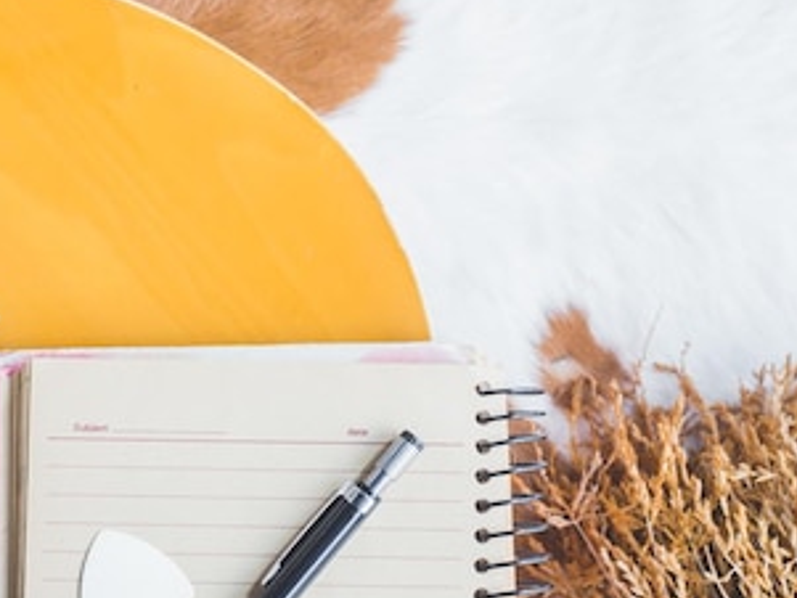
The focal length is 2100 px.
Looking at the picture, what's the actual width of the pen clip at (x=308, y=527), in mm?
3 mm.
